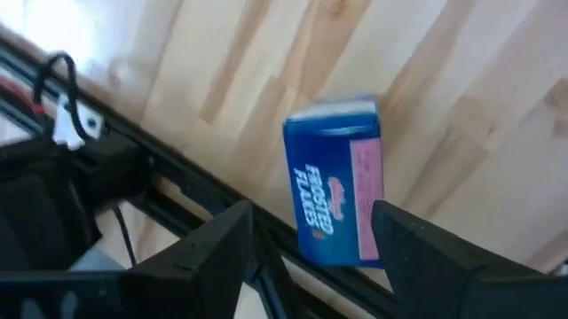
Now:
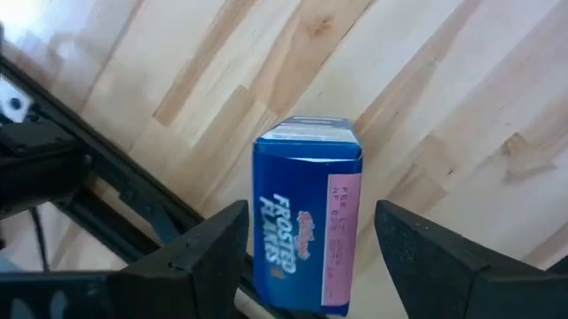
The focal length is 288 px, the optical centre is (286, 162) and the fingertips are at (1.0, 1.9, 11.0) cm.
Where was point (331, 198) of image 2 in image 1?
[355, 163]
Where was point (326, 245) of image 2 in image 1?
[356, 206]
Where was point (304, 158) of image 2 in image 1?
[328, 132]
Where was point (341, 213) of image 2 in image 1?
[366, 175]
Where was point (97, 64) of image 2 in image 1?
[147, 79]
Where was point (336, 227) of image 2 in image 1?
[363, 188]
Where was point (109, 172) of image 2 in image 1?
[170, 171]
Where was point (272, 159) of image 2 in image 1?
[301, 136]
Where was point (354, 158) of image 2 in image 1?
[372, 125]
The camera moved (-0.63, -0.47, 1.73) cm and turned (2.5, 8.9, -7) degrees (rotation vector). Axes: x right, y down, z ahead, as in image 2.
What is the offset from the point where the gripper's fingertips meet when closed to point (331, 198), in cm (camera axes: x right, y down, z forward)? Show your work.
Same point in image 1: (355, 163)
Lens distortion: small
Without the rotation = (355, 163) rotated by (-2.5, -8.9, 7) degrees = (308, 181)
Disparity in x = 308 − 331 = -23 px
Pixels from centre = 308 − 286 = 22 px
Depth = (focal length × move right − pixels from centre × move ahead) / disparity = (288 × (-0.63) − 22 × 1.73) / (-23) = (-181.44 − 38.06) / (-23) = -219.5 / (-23) = 9.5 cm
Right of the camera = (x − centre x) × depth / focal length = (331 − 286) × 9.5 / 288 = 1.5 cm
Down from the camera = (y − centre y) × depth / focal length = (198 − 162) × 9.5 / 288 = 1.2 cm
Offset = (right, down, depth) − fingertips = (1.5, 1.2, 9.5) − (1.0, 1.9, 11.0) = (0.5, -0.7, -1.5) cm
Would the fingertips close on that exact spot? maybe
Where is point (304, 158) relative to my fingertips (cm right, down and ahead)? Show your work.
Same point in image 1: (328, 132)
Lens distortion: small
Without the rotation = (328, 132) rotated by (-2.5, -8.9, 7) degrees = (286, 147)
Disparity in x = 286 − 304 = -18 px
Pixels from centre = 286 − 286 = 0 px
Depth = (focal length × move right − pixels from centre × move ahead) / disparity = (288 × (-0.63) − 0 × 1.73) / (-18) = (-181.44 − 0) / (-18) = -181.44 / (-18) = 10.1 cm
Right of the camera = (x − centre x) × depth / focal length = (304 − 286) × 10.1 / 288 = 0.6 cm
Down from the camera = (y − centre y) × depth / focal length = (158 − 162) × 10.1 / 288 = -0.1 cm
Offset = (right, down, depth) − fingertips = (0.6, -0.1, 10.1) − (1.0, 1.9, 11.0) = (-0.4, -2.0, -0.9) cm
Would the fingertips close on that exact spot? no
